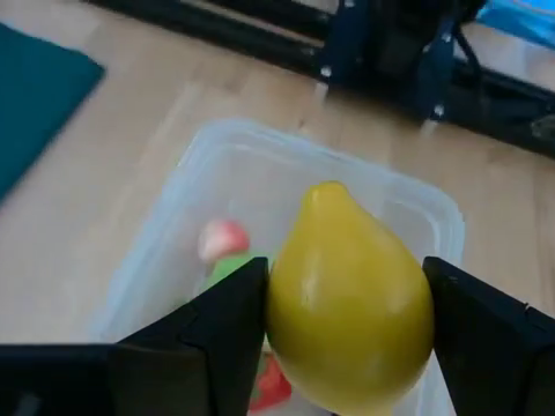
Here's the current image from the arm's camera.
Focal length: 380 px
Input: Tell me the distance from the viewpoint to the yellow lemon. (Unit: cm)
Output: It's about 8.1 cm away.
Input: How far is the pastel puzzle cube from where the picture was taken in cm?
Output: I'd need a view that shows the pastel puzzle cube, and this one doesn't.
